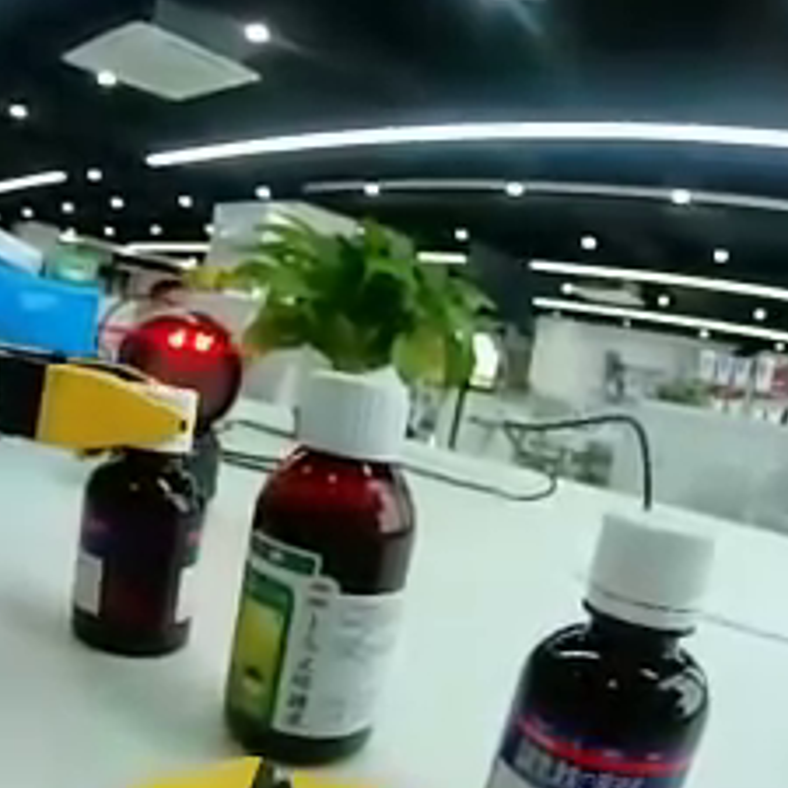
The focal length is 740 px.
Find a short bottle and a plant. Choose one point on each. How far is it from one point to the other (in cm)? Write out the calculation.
Short bottle: pixel (145, 499), depth ≈ 25.9 cm
Plant: pixel (362, 302), depth ≈ 92.2 cm
Offset in the image plane ≈ 21.6 cm
Depth offset = 92.2 - 25.9 = 66.3 cm
Total distance = √(offset in the image plane² + depth offset²) = √(21.6² + 66.3²) = 69.7 cm
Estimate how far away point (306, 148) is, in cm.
492.3
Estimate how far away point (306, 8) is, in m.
3.403
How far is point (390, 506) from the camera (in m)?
0.203
